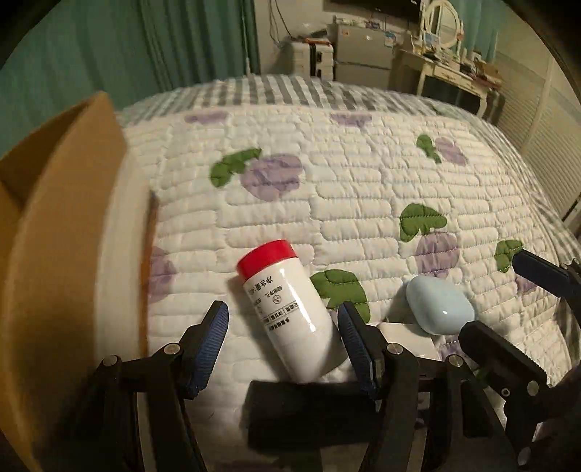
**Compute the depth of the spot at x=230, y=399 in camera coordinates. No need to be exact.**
11 centimetres.

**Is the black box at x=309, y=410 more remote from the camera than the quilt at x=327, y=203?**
No.

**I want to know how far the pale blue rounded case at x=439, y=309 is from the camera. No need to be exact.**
10 centimetres.

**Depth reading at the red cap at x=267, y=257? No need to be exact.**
11 centimetres.

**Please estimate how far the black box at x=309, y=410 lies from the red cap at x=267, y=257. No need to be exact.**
9 centimetres.

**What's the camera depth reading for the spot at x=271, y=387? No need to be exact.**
11 centimetres.

